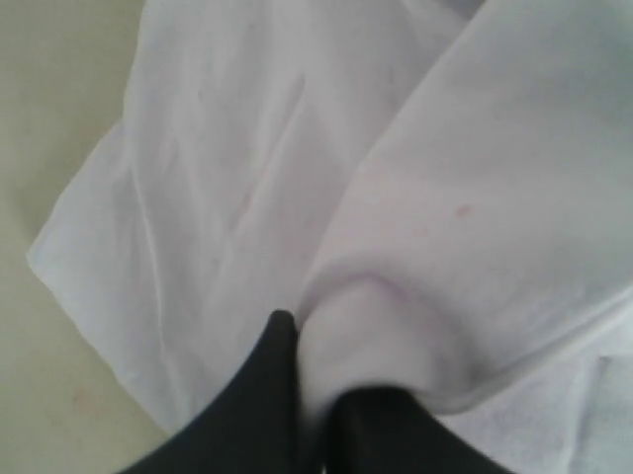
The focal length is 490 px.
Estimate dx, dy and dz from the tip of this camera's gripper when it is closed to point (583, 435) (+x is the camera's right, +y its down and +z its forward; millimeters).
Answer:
(85, 38, 35)

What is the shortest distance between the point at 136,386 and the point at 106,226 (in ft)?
0.274

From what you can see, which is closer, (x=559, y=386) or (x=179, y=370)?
(x=559, y=386)

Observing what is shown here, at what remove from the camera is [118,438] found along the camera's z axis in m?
0.245

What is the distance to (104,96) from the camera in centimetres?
26.5

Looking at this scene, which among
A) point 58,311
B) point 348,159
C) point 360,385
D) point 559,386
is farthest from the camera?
point 58,311

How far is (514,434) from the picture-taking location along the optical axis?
15.6 cm

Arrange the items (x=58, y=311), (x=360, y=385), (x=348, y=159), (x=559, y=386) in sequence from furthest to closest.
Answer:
1. (x=58, y=311)
2. (x=348, y=159)
3. (x=559, y=386)
4. (x=360, y=385)

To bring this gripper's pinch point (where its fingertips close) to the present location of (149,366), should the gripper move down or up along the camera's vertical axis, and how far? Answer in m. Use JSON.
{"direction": "down", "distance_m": 0.042}

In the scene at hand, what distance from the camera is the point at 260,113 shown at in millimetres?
224

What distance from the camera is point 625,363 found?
152 mm

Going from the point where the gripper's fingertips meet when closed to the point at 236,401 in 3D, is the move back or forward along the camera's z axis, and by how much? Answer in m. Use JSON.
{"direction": "back", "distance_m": 0.043}

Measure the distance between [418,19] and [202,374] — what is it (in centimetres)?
18.0

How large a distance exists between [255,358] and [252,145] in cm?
14.6

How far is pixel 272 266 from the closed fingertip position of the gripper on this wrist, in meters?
0.095

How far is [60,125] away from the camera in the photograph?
278 mm

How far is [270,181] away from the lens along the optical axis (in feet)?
0.705

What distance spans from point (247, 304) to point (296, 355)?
129 mm

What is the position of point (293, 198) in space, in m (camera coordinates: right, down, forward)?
(-0.009, -0.007, 0.211)

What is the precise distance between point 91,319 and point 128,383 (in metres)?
0.040

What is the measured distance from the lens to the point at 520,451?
0.512 feet

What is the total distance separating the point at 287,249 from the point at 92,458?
0.510 ft

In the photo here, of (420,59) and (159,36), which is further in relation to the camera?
(159,36)

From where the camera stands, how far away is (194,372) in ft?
0.754

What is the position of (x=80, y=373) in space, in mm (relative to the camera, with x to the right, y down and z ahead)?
(-123, 83, 259)

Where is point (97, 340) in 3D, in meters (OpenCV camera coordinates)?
(-0.112, 0.064, 0.254)

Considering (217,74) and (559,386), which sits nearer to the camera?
(559,386)
